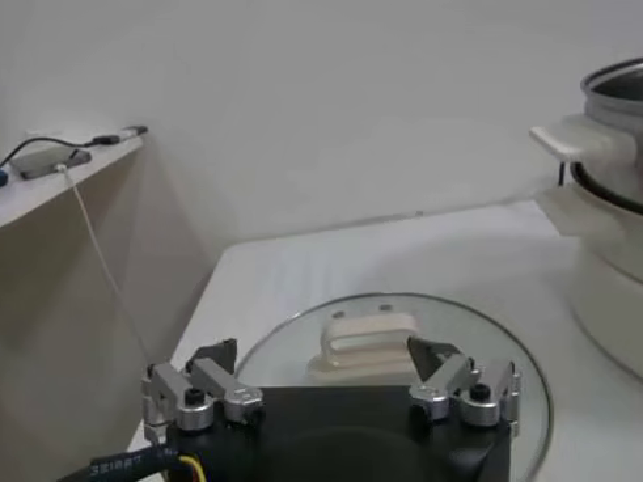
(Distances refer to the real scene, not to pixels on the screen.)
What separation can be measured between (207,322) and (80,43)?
471mm

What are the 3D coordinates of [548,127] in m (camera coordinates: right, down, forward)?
(0.184, -0.092, 0.362)

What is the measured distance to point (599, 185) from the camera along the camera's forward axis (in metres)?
0.342

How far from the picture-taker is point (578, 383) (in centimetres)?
36.2

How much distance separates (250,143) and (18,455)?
0.976 m

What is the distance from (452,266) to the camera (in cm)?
55.8

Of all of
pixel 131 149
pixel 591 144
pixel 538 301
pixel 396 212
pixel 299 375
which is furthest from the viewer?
pixel 396 212

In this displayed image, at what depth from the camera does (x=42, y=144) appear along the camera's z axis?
1.829 ft

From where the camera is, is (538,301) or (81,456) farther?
(81,456)

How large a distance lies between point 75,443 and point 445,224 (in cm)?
96.8

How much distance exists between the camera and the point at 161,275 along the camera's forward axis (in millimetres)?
790

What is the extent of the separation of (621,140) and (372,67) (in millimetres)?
405

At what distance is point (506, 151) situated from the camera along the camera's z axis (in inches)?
26.71

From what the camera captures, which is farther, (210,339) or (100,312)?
(100,312)

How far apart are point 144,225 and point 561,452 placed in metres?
0.678

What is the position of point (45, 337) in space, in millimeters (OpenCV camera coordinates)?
(-569, 198, 849)

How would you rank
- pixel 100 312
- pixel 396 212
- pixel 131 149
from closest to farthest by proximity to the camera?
pixel 131 149, pixel 396 212, pixel 100 312

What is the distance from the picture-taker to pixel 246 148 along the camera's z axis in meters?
0.692

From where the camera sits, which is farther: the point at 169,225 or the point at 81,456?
the point at 81,456

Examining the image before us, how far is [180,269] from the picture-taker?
782 millimetres

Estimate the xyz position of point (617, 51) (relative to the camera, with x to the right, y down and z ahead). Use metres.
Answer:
(0.407, -0.260, 0.618)

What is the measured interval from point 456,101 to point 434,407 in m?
0.590

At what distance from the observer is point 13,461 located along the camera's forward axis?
3.312 ft
